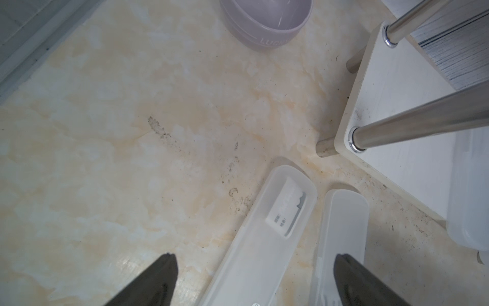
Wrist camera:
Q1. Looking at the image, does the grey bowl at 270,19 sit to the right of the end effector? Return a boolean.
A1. true

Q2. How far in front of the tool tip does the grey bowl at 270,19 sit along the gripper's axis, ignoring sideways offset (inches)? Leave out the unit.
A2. 9.0

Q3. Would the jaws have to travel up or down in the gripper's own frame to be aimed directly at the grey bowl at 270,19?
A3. up

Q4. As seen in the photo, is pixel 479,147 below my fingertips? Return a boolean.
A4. false

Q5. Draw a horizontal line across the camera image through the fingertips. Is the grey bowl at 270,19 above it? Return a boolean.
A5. true

